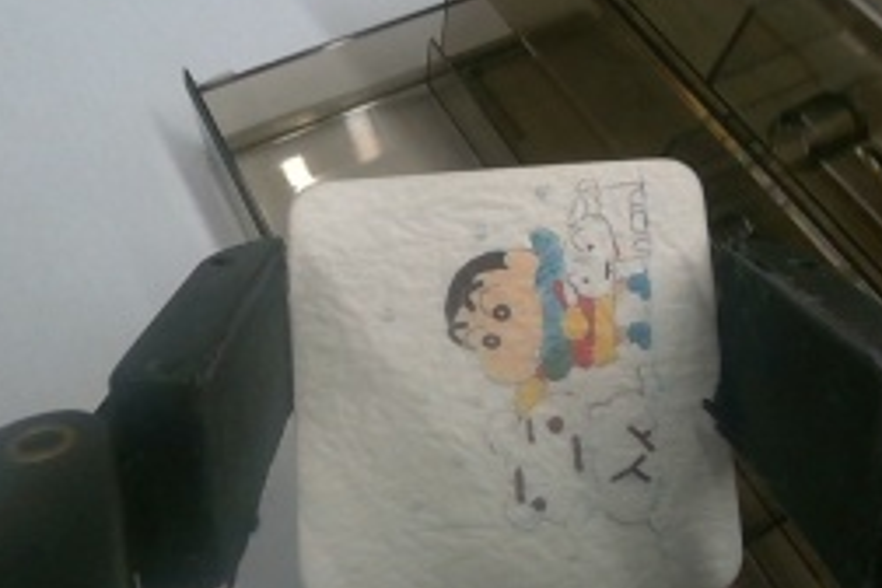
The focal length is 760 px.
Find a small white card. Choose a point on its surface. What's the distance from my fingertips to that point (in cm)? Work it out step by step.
Where the fingertips would meet: pixel (496, 295), depth ~ 11.2 cm
Small white card: pixel (516, 456), depth ~ 8.5 cm
Forward = object depth - fingertip depth = 8.5 - 11.2 = -2.7 cm
Right of the fingertips ~ 0.0 cm
Down from the fingertips ~ 1.6 cm
Total distance = sqrt(forward**2 + right**2 + down**2) = sqrt((-2.7)**2 + 0.0**2 + 1.6**2) = 3.1 cm
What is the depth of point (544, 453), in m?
0.084
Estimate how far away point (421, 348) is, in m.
0.087
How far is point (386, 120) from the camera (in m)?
0.213
